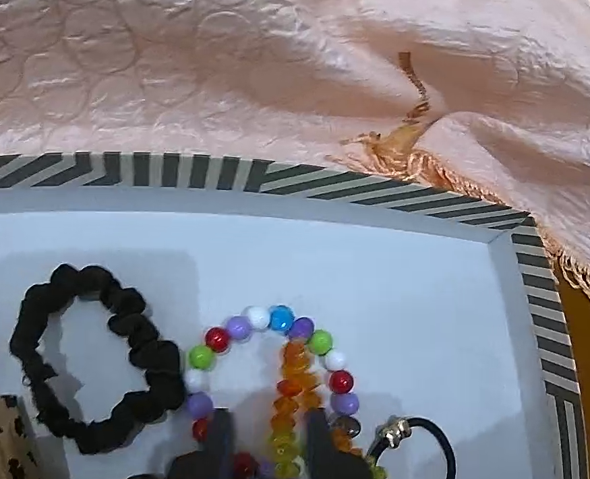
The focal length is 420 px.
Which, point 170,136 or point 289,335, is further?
point 170,136

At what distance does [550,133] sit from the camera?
0.710ft

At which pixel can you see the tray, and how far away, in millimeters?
[205, 173], 155 millimeters

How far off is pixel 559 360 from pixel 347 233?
125mm

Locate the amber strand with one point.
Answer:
(290, 402)

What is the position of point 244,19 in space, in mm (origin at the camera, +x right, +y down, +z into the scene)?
(-19, -90, 149)

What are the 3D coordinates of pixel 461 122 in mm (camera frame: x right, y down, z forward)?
(104, -77, 241)

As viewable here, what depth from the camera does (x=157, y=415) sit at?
0.126 m

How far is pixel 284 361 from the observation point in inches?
6.05

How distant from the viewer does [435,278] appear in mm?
200

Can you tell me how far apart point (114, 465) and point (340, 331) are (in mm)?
105

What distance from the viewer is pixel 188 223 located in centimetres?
17.2

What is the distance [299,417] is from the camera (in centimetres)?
14.0

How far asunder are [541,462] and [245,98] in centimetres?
24.0

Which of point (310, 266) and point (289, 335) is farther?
point (310, 266)

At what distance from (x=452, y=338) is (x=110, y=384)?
154 millimetres

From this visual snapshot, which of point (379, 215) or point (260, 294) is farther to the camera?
point (379, 215)

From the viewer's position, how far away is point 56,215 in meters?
0.154

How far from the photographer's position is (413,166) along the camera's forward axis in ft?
0.720
